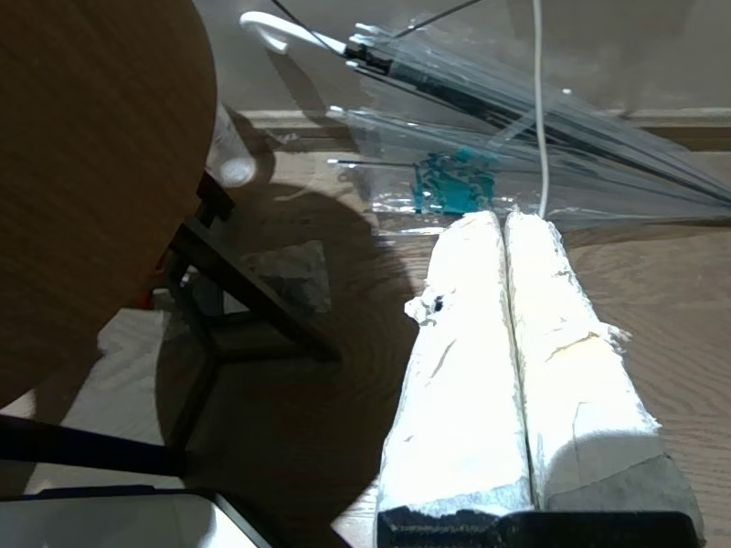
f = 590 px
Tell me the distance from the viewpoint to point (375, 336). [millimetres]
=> ~778 mm
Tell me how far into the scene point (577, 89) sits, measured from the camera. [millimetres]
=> ~706 mm
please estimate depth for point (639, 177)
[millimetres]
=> ~677 mm
